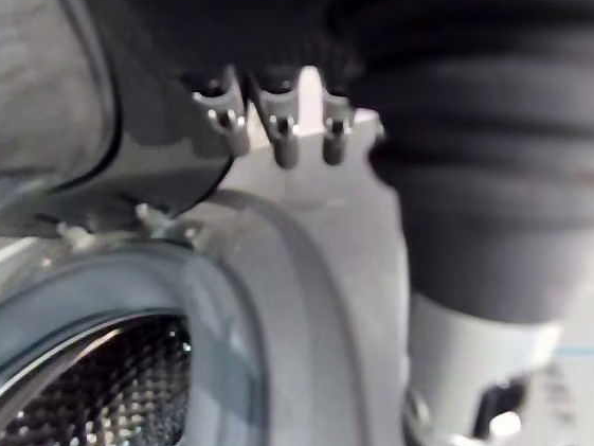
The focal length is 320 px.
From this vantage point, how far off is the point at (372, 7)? 0.052 m
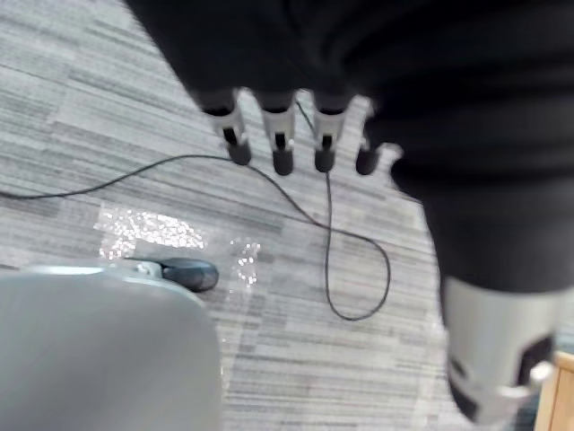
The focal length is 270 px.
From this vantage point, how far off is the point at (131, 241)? 0.503 m
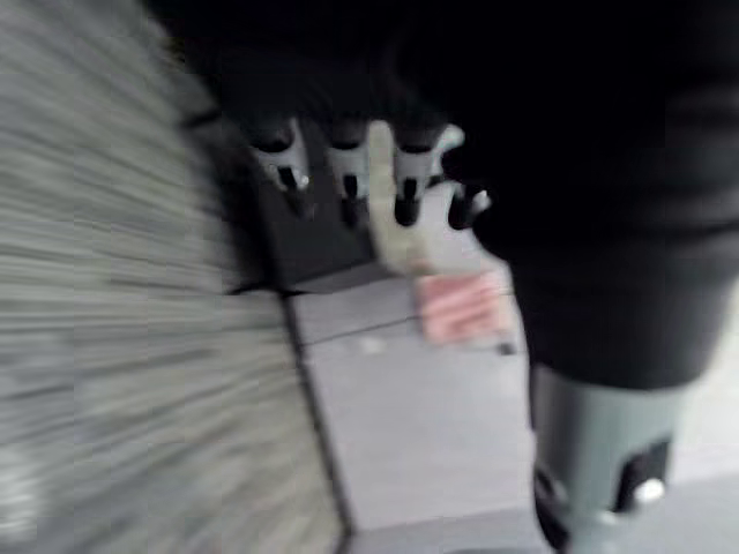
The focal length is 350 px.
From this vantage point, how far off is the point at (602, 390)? 0.075 m
